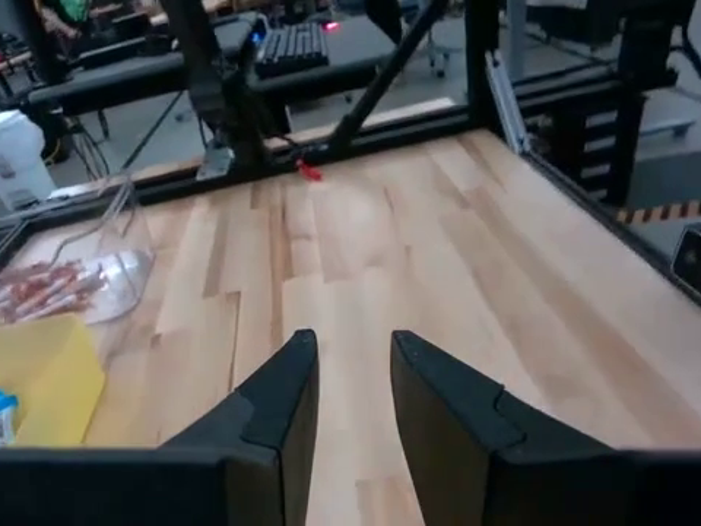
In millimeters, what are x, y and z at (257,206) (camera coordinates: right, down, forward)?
(-128, -77, 640)

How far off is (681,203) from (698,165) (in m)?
0.360

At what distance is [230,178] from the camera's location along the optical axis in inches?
28.05

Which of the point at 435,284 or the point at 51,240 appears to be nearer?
the point at 435,284

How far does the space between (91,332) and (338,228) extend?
0.290 metres

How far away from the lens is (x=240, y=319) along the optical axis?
445 millimetres

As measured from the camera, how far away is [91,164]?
114.9 centimetres

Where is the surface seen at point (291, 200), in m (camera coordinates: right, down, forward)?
(-0.081, -0.084, 0.640)

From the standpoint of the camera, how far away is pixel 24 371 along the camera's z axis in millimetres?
404

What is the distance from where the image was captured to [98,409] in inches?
14.80

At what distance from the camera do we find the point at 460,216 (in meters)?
0.529

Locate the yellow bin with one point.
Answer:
[62,382]

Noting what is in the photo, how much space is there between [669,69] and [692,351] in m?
0.559

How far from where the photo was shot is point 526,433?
0.063 m

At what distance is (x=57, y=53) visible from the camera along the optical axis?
3.228ft

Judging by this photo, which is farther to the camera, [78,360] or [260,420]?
[78,360]

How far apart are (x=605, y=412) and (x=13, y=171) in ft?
13.183

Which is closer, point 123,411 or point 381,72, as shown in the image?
point 123,411
